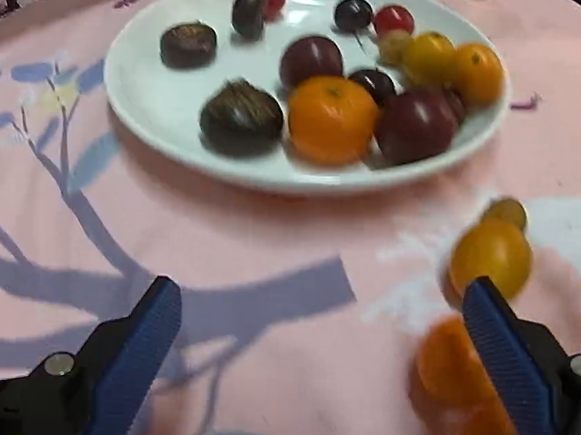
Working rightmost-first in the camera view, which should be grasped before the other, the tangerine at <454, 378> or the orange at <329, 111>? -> the tangerine
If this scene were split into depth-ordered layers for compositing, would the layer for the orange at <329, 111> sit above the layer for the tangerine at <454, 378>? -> no
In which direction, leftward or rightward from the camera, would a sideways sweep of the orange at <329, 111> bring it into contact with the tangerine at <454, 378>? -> rightward
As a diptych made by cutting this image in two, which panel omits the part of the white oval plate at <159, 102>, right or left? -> right
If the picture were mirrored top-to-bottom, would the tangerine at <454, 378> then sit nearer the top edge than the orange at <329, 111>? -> yes
